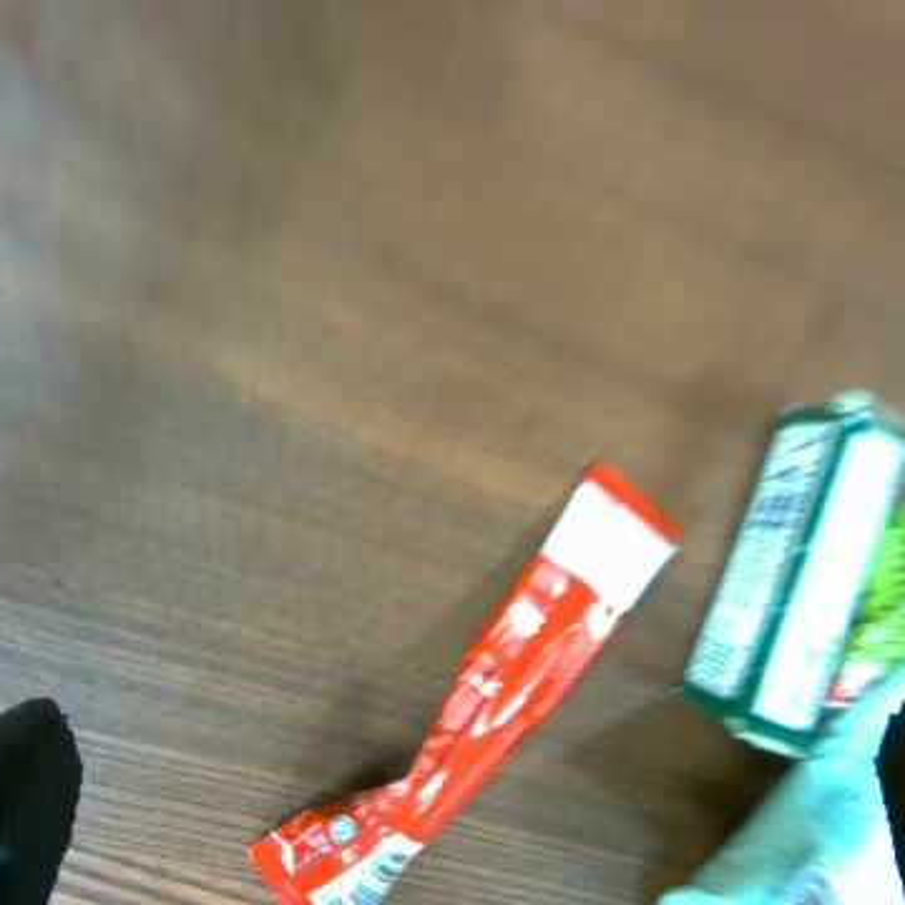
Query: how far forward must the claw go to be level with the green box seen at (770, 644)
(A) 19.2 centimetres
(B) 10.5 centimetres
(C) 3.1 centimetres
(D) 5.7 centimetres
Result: (B)
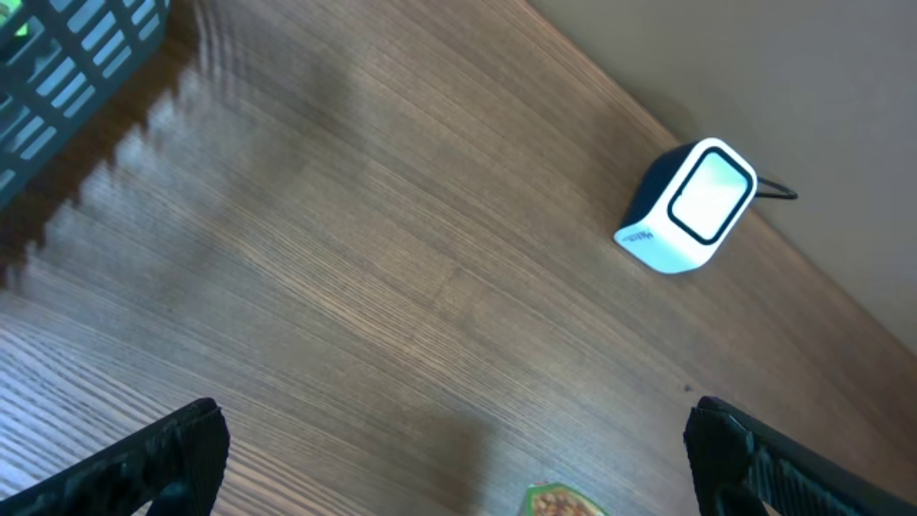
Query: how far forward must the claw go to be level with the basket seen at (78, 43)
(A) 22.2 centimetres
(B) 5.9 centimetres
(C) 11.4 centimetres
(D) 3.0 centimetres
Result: (A)
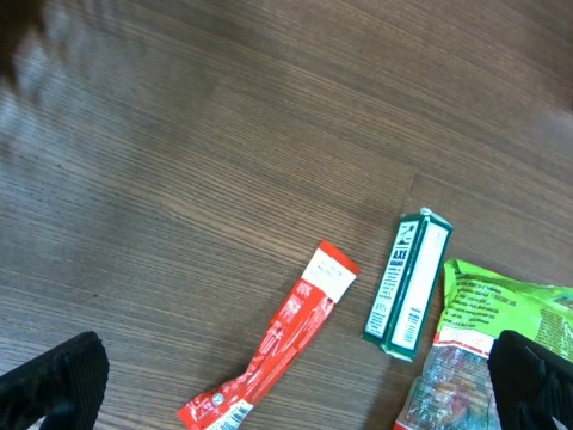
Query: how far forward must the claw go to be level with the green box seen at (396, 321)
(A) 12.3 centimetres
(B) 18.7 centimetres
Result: (A)
